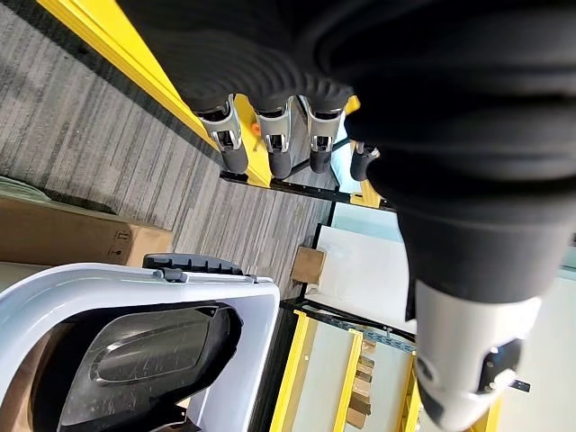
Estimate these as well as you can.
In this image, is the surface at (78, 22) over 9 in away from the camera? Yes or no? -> Yes
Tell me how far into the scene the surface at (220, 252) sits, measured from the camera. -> Roughly 107.4 cm
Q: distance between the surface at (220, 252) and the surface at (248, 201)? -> Roughly 27.5 cm
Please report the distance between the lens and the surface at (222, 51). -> Roughly 7.3 cm
